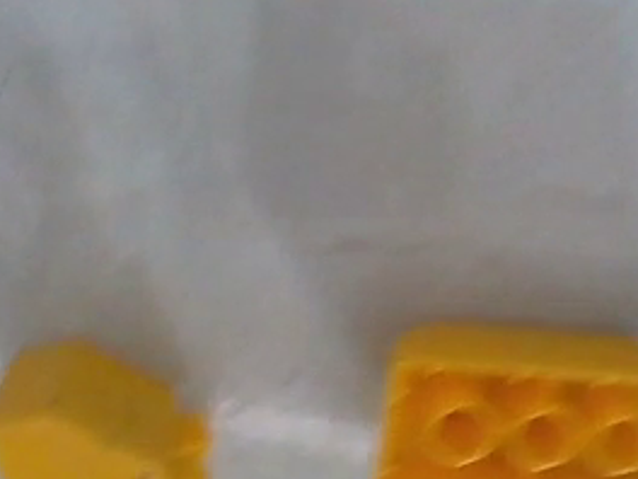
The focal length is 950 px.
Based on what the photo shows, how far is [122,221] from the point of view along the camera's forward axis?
18.2cm

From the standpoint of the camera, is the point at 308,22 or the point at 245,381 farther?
the point at 245,381

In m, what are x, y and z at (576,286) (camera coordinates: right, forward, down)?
(0.052, 0.194, 0.010)

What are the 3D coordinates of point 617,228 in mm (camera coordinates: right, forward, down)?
(59, 191, -2)

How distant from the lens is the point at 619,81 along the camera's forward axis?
7.17 inches

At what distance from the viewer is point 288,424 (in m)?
0.198

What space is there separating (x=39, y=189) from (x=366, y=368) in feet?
0.244

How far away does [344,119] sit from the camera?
180 millimetres

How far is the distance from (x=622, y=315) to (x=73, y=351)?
11.1cm

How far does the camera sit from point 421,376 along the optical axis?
17.8 cm

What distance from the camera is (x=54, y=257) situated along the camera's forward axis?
18.3 cm

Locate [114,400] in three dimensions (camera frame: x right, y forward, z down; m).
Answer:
(-0.038, 0.175, 0.030)

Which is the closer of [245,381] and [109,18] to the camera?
[109,18]

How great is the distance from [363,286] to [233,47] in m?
0.053

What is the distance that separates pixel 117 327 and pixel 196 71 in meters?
0.053

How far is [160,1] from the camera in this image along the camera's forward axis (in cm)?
17.1

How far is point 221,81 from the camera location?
17.6cm

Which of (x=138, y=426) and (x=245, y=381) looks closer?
(x=138, y=426)

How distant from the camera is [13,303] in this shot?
185mm

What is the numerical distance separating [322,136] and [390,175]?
15mm
